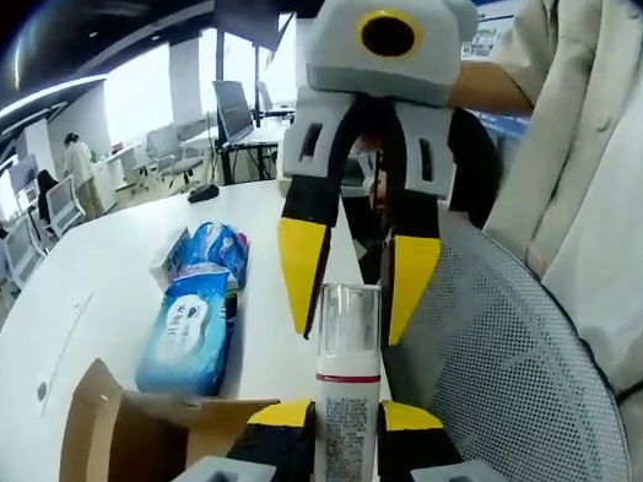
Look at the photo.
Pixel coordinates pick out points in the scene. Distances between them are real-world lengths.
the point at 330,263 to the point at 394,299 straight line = 33 cm
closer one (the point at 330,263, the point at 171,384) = The point at 171,384
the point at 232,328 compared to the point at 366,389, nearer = The point at 366,389
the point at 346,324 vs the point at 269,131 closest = The point at 346,324
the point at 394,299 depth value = 10 cm
